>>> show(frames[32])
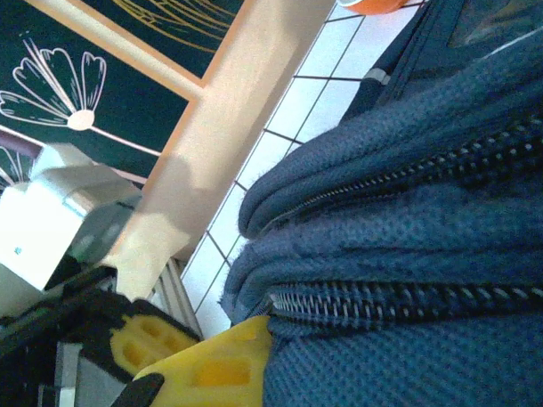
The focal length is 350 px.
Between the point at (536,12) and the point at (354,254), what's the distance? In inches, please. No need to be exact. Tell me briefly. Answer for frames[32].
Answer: About 11 inches.
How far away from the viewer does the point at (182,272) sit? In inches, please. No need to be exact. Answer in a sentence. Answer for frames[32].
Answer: That's 25 inches.
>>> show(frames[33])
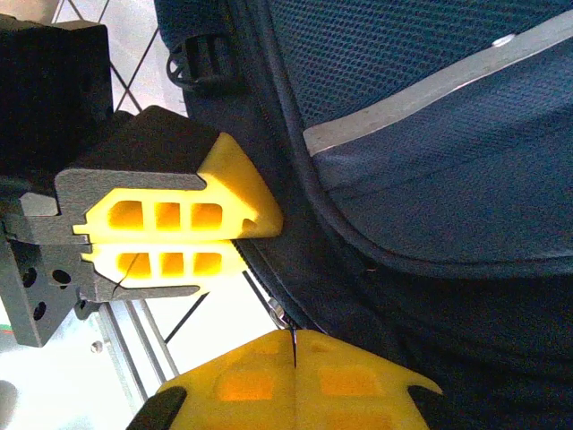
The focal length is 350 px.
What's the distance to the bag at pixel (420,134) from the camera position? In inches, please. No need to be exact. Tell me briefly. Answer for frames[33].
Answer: Approximately 4 inches.
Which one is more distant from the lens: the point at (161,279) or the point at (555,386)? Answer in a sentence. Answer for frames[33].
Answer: The point at (161,279) is further.
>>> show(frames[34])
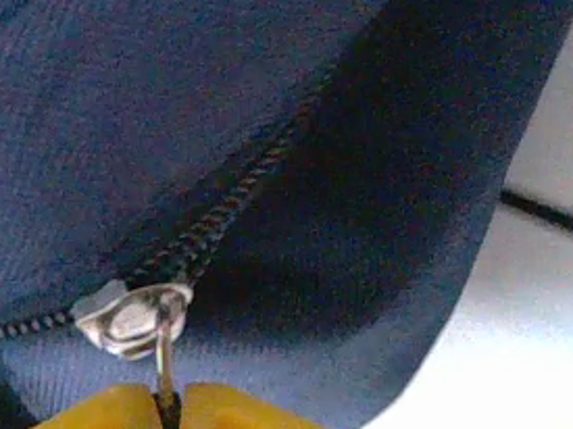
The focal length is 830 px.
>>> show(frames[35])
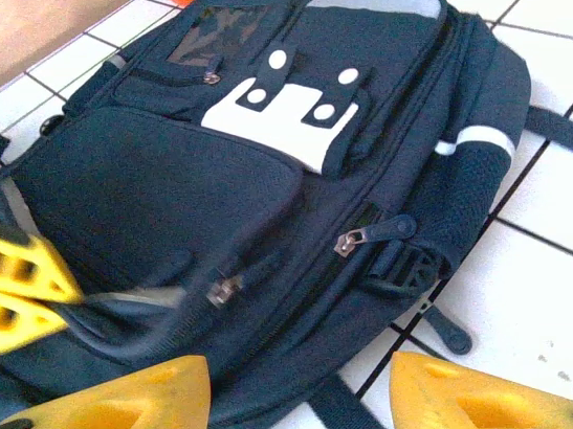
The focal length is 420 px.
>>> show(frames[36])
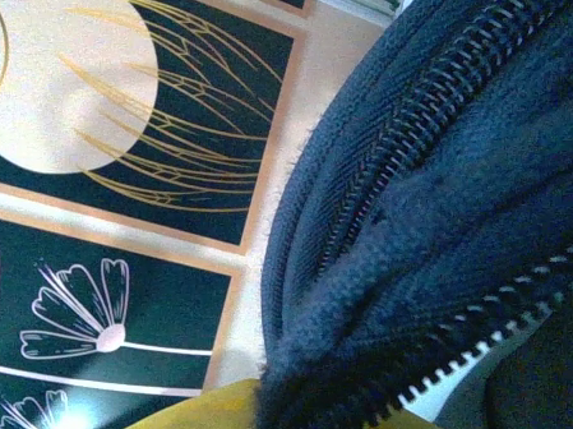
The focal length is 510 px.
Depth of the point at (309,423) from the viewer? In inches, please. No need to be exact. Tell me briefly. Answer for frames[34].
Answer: Close to 3 inches.
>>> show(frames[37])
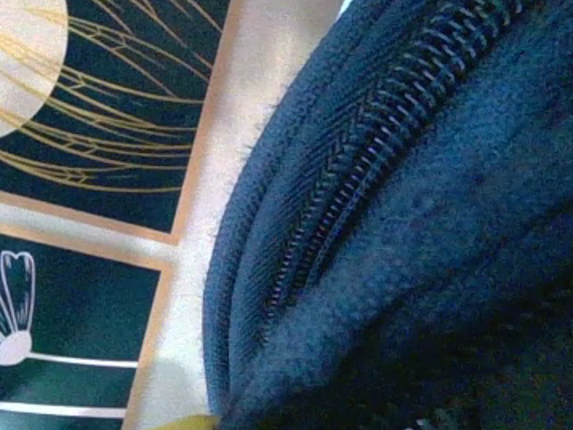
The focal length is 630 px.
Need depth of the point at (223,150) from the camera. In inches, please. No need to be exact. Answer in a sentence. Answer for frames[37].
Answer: It's about 29 inches away.
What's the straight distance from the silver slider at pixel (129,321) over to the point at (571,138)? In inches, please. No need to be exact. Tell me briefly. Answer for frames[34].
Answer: Roughly 4 inches in a straight line.
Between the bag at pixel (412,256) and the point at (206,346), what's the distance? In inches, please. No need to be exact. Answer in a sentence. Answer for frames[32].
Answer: The distance is about 2 inches.
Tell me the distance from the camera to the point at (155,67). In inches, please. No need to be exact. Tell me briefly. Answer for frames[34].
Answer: Estimated at 3 inches.
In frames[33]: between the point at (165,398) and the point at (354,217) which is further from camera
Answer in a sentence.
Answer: I'd go with the point at (354,217).
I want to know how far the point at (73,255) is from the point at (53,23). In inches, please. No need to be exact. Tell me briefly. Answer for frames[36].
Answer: Around 12 inches, point to point.
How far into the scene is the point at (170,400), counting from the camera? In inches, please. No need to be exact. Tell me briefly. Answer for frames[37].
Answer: Roughly 28 inches from the viewpoint.
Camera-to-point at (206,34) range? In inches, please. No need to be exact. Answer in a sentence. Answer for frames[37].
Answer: I'd estimate 28 inches.
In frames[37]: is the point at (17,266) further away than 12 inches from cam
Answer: yes
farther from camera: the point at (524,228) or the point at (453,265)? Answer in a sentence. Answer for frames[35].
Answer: The point at (524,228) lies farther out.
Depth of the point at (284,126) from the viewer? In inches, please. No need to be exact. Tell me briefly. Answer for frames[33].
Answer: Looks like 5 inches.
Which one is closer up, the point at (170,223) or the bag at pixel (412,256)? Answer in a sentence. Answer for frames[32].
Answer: The nearer one is the bag at pixel (412,256).
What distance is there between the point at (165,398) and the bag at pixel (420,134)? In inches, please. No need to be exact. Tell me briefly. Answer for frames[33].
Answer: Around 3 inches, point to point.
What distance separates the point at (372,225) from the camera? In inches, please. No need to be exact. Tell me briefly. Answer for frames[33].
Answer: Depth: 4 inches.
